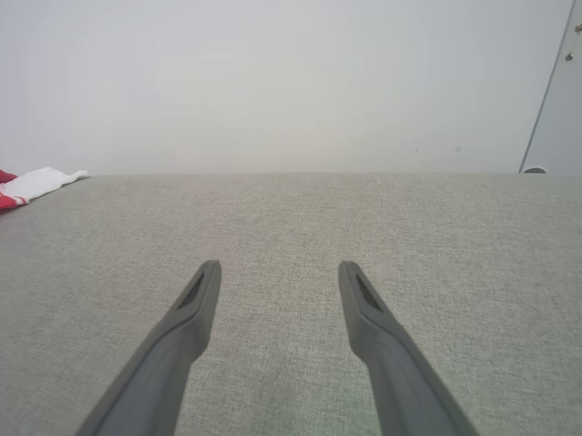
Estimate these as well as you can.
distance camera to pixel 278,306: 18.9 centimetres.
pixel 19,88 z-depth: 56.8 centimetres.
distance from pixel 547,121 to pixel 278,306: 56.5 centimetres.
